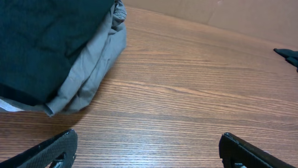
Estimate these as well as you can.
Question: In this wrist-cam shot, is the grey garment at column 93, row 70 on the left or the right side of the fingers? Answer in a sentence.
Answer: For alignment with the grey garment at column 93, row 70, the direction of travel is left.

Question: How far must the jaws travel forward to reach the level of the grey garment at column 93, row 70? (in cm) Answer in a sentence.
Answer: Depth-wise, along the approach, the grey garment at column 93, row 70 lies in front of the fingers by 10.6cm.

